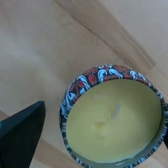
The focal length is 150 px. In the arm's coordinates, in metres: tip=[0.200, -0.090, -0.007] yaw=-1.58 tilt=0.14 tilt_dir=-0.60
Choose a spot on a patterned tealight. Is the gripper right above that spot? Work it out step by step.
Patterned tealight: pixel (113, 116)
Where the gripper would land: (102, 109)
Error right in the image ~ 0.004 m
Error up in the image ~ 0.001 m
Image right, in the arm's axes = (cos(yaw), sin(yaw)) = (cos(-1.58), sin(-1.58)) = (-0.009, -1.000)
Image up, in the arm's axes = (-sin(yaw), cos(yaw)) = (1.000, -0.009)
Move = error right * image right + error up * image up = 0.004 * (-0.009, -1.000) + 0.001 * (1.000, -0.009) = (0.001, -0.004) m
Target = tip + move = (0.200, -0.090) + (0.001, -0.004) = (0.201, -0.094) m
Distance to move = sqrt(0.001**2 + (-0.004)**2) = 0.004 m
Lined up (within 0.02 m)? 0.004 < 0.02, so yes
